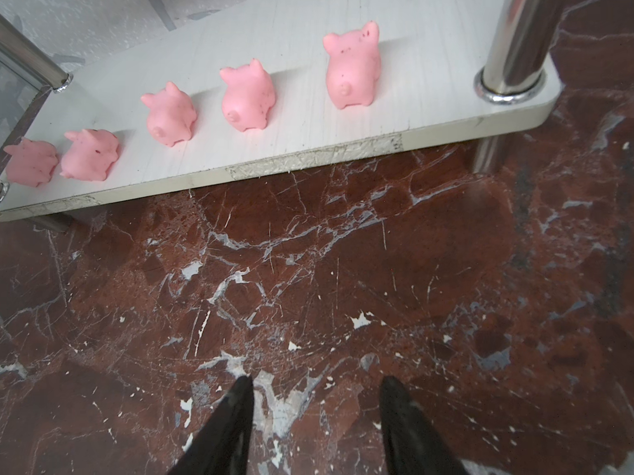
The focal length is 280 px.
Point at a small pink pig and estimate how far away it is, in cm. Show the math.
Position in the image: (354, 62)
Opposite edges: (328, 67), (380, 63)
Size in pixels = √((380 - 328)² + (67 - 63)²) = 52 px
True size ≈ 3.0 cm
Distance from the camera = focal length × true size / size in pixels = 280 × 3.0 / 52 = 16.2 cm
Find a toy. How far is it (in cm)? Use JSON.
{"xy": [33, 161], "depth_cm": 25.7}
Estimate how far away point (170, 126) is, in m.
0.20
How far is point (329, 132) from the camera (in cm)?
17.3
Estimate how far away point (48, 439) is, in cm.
23.1
